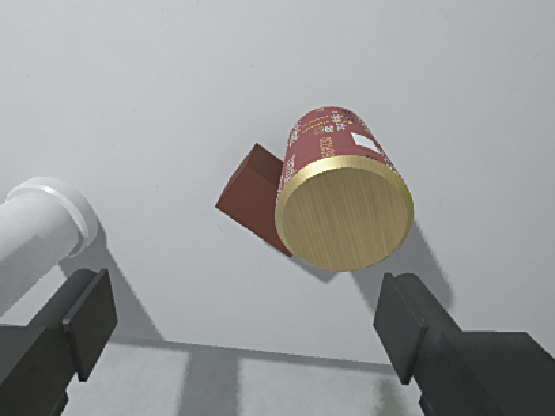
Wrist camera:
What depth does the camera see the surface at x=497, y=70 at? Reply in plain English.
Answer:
Approximately 22.6 cm.
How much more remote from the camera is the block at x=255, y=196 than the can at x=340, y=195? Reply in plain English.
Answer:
8.0 cm behind.
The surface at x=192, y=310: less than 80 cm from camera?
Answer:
yep
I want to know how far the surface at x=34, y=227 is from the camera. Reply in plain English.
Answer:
The depth is 25.3 cm.
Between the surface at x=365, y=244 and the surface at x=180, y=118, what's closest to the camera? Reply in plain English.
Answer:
Closer: the surface at x=365, y=244
